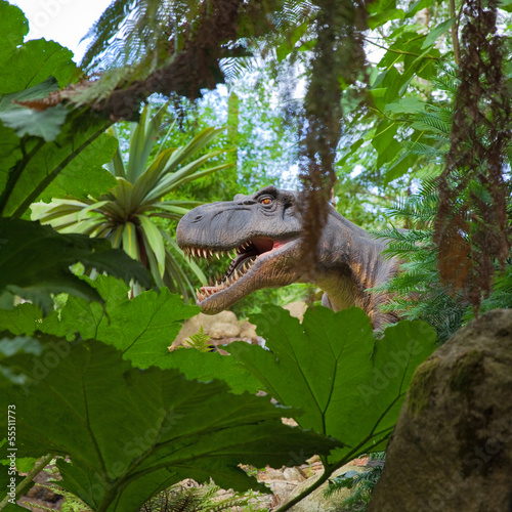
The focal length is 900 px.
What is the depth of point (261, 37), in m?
3.035
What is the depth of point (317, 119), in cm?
297.9
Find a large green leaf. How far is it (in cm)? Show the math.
Pixel: (135, 332)
Edge pixels: (0, 311), (258, 381)
Span in the image = sqrt((258 - 0)**2 + (381 - 311)**2) = 267 px
Actual span ~ 101.8 cm
Depth = focal length * actual span / span in the image = 900 * 101.8 / 267 = 343.1 cm
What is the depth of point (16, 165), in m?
3.067
